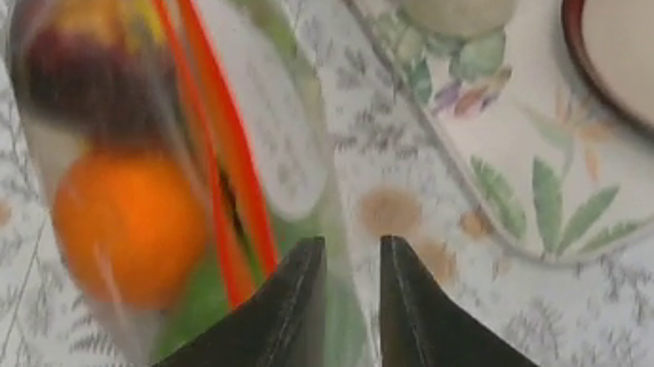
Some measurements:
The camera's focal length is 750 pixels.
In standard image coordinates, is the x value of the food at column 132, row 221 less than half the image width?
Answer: yes
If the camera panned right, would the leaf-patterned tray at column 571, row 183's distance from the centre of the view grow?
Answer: no
